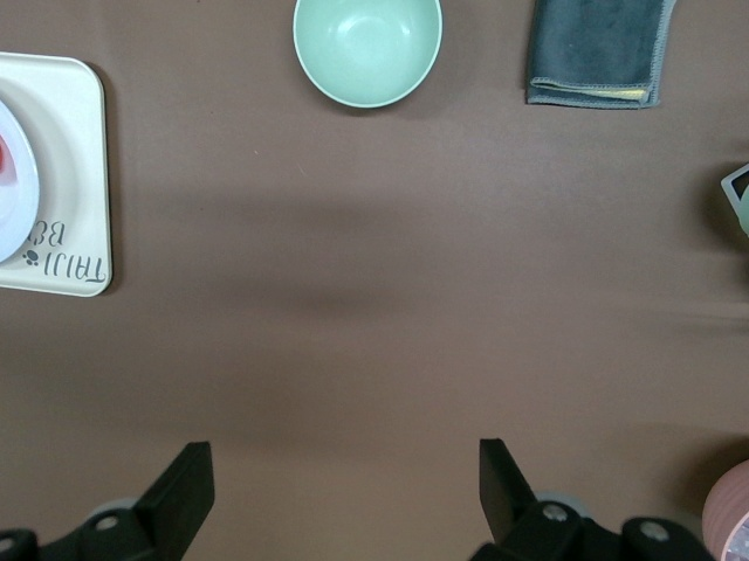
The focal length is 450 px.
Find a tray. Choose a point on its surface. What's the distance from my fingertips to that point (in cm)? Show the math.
Where the fingertips would meet: at (347, 447), depth ≈ 16.4 cm
Tray: at (53, 94), depth ≈ 47.6 cm
Ahead = object depth - fingertip depth = 47.6 - 16.4 = 31.2 cm
Right of the fingertips ≈ -33.3 cm
Down from the fingertips ≈ -26.0 cm
Distance = √(ahead² + right² + down²) = √(31.2² + (-33.3)² + (-26.0)²) = 52.5 cm
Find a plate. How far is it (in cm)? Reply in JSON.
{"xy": [19, 175], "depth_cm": 50.0}
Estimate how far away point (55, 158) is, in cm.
49.2
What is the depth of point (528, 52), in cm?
41.1
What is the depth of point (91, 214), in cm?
50.2
